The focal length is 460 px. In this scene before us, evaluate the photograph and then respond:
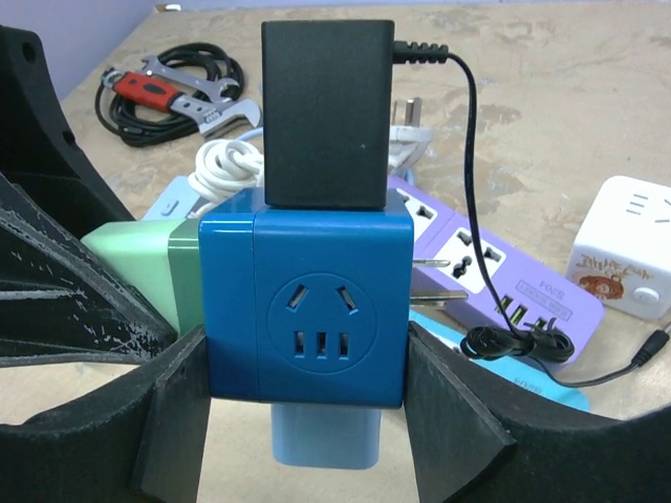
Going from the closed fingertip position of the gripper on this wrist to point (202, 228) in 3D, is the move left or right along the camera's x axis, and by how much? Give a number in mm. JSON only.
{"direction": "left", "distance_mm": 27}

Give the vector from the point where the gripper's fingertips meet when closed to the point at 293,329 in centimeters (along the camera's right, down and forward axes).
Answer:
(-0.3, -0.7, -2.2)

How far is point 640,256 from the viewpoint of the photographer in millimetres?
249

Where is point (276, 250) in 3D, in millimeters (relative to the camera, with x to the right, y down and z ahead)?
(-16, 0, 122)

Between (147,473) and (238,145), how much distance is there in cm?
28.1

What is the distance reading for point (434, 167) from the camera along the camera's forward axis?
0.394m

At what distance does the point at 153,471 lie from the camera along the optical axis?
0.286 feet

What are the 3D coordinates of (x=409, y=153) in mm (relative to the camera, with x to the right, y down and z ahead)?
(47, -63, 297)

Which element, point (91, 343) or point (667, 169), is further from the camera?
point (667, 169)

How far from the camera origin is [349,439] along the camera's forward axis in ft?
0.469

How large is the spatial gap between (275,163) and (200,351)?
0.185 feet

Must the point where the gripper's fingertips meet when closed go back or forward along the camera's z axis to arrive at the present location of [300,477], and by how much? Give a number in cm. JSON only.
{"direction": "forward", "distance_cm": 12.5}

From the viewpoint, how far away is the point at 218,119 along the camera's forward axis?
477 millimetres

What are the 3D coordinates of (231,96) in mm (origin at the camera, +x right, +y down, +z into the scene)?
(-119, -176, 514)

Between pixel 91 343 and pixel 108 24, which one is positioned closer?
pixel 91 343

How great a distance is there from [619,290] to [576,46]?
28.3cm

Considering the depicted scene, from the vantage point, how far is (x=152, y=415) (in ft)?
0.284

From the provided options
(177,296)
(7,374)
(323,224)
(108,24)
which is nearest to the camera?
(323,224)

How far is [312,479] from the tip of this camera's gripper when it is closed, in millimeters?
164

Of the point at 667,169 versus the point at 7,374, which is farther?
the point at 7,374

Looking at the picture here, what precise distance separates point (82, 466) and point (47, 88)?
15.5cm

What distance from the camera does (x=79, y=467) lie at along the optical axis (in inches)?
2.34

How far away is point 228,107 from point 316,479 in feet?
1.255

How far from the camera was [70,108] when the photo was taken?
0.609 m

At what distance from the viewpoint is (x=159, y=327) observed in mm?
143

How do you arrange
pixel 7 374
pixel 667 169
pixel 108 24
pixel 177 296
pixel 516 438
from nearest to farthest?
pixel 516 438 < pixel 177 296 < pixel 667 169 < pixel 7 374 < pixel 108 24
